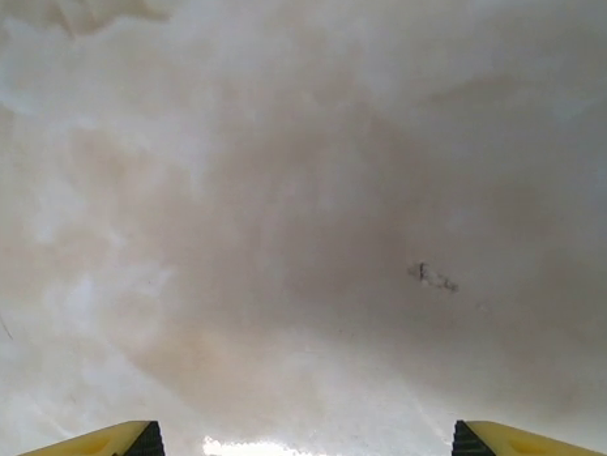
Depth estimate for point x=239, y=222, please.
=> Approximately 14.6 cm
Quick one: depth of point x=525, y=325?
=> Approximately 12.3 cm
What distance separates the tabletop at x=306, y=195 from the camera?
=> Approximately 14.0 cm
